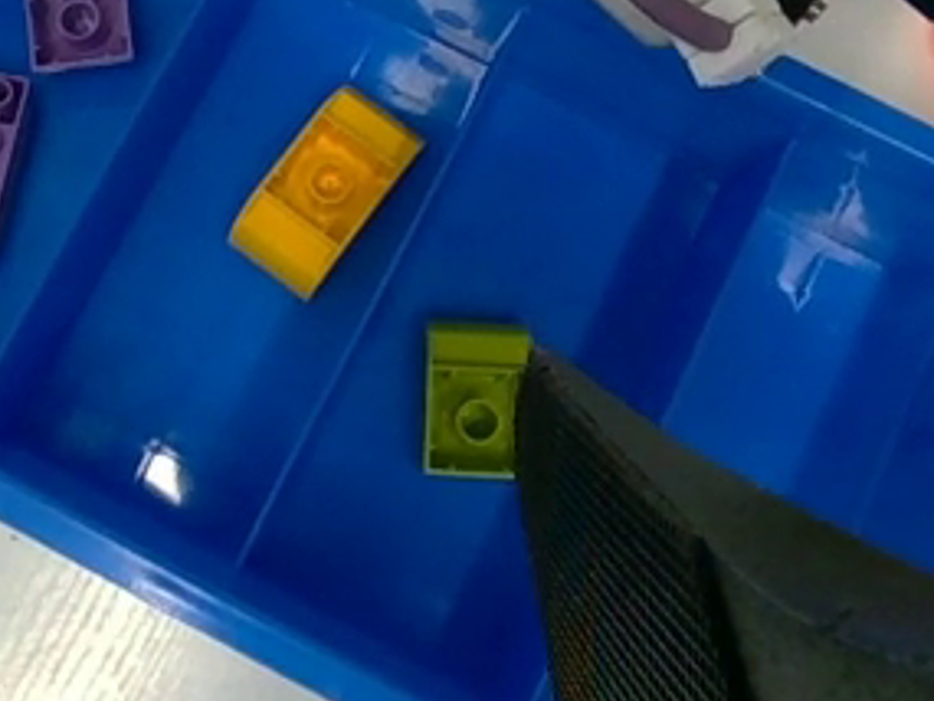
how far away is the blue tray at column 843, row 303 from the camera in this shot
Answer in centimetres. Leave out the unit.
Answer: 40.4
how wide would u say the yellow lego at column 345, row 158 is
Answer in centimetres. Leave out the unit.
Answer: 3.1
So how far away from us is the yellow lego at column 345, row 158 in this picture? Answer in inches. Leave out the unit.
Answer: 15.5
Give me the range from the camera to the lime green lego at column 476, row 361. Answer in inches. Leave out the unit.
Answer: 14.9
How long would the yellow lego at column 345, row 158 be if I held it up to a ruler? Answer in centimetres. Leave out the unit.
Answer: 6.0
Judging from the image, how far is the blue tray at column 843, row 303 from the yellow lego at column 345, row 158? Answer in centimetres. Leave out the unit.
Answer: 16.5
